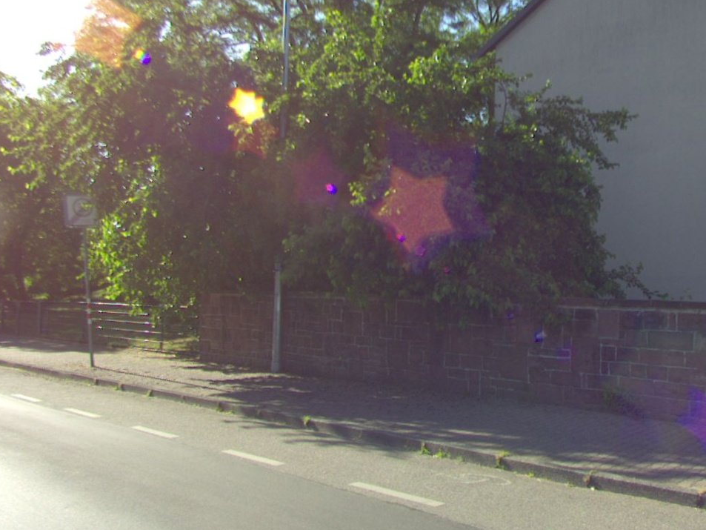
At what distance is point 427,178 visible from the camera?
1064 cm

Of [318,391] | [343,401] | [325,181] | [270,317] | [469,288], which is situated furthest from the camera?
[270,317]

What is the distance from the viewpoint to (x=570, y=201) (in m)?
10.5

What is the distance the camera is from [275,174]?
38.9 ft

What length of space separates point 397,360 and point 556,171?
375cm

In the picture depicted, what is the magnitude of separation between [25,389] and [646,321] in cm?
1023

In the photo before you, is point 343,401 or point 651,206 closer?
point 343,401

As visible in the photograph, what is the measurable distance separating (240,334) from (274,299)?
49.9 inches

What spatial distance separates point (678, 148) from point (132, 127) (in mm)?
11151

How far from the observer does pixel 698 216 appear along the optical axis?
565 inches

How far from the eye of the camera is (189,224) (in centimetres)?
1383

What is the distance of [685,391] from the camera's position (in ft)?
26.0

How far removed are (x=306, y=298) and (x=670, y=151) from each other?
813cm

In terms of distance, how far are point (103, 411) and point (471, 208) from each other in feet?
18.9

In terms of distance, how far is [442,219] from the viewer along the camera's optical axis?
387 inches

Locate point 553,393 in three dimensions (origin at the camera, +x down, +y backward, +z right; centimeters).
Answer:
(162, -929, 261)

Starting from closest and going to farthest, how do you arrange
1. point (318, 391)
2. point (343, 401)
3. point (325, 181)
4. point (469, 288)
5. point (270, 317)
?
1. point (469, 288)
2. point (343, 401)
3. point (318, 391)
4. point (325, 181)
5. point (270, 317)

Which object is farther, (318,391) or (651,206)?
(651,206)

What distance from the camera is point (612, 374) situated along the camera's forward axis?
28.5ft

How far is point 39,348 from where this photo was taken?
21.0 metres

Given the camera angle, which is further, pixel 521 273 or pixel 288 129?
pixel 288 129

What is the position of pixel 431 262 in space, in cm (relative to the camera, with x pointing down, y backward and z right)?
(-5, -1050, 113)

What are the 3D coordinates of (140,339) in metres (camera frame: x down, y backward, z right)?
(1.92, -20.50, -5.47)
